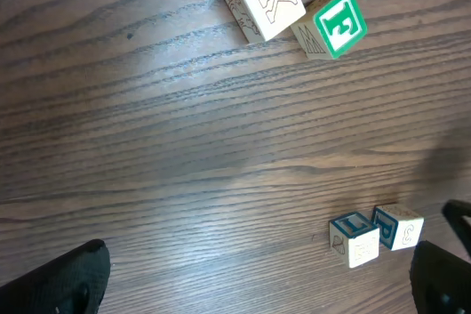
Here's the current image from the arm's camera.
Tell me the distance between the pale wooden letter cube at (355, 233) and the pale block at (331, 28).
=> 15.7 cm
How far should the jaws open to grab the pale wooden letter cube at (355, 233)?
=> 4.3 cm
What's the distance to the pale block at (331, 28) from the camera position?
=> 16.8 cm
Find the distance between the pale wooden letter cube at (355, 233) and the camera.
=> 23.4 cm
